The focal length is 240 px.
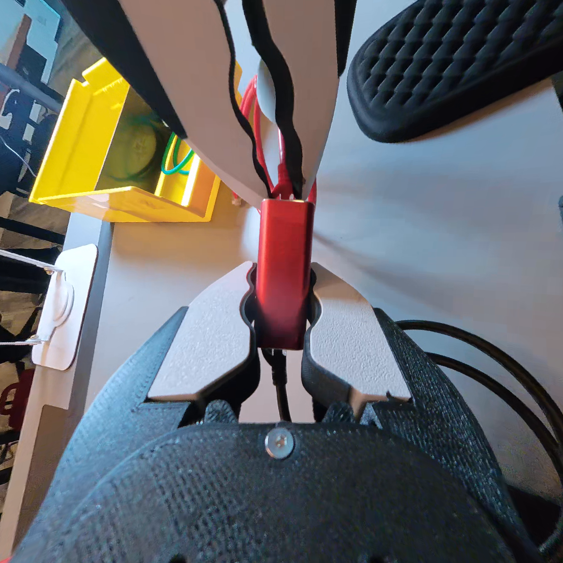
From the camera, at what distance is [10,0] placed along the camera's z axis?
3.521 meters

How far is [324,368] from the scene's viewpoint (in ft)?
0.228

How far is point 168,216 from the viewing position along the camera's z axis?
0.313 m

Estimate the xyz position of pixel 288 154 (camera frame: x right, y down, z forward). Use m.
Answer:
(0.003, -0.063, 0.118)

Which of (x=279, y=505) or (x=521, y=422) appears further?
(x=521, y=422)

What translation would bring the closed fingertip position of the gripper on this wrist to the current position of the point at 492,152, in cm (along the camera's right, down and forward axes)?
(16.1, -8.8, 3.5)

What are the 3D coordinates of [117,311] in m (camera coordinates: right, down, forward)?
(-0.256, 0.047, 0.368)

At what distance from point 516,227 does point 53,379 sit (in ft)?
2.139

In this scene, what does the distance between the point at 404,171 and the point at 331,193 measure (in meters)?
0.066

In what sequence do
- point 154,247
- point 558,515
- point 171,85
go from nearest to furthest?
point 171,85 < point 558,515 < point 154,247

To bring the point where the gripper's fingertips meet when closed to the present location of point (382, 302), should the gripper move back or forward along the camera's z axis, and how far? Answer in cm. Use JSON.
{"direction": "forward", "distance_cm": 5.0}

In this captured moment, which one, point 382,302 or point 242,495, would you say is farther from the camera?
point 382,302

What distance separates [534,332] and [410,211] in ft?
0.378

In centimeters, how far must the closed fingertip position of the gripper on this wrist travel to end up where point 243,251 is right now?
14.1

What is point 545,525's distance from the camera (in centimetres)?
12.2

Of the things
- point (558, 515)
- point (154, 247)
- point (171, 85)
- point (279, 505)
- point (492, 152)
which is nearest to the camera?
point (279, 505)

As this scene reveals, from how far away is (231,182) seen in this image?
0.363ft

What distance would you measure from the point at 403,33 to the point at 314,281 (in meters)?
0.264

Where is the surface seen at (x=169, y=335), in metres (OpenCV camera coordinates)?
(-0.038, 0.018, 0.080)

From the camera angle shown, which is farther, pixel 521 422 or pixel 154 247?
pixel 154 247

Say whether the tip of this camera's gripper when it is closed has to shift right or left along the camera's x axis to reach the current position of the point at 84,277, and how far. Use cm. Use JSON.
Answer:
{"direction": "left", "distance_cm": 35.9}

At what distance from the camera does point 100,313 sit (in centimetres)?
38.8

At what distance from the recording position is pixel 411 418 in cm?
5.8

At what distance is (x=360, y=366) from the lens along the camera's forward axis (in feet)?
0.232

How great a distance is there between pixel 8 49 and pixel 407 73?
2287mm

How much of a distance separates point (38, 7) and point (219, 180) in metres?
6.752

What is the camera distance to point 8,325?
7.876ft
